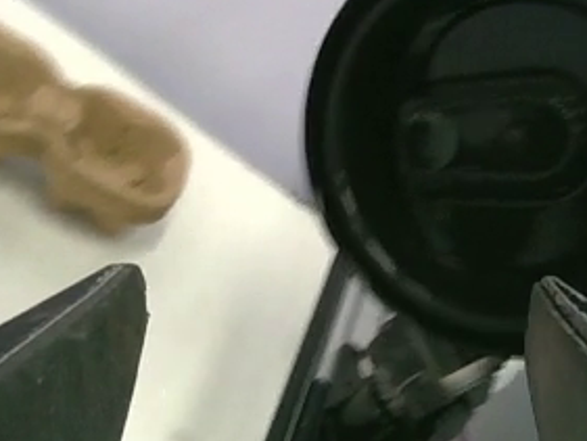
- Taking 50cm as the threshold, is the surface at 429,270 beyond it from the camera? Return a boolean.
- False
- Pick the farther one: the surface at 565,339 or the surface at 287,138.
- Of the surface at 565,339 and the surface at 287,138, the one with the larger depth is the surface at 287,138.
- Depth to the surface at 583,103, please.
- The range from the camera to the surface at 583,103 is 17.0cm.
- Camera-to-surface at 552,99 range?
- Looking through the camera, the surface at 552,99 is about 17.3cm away.
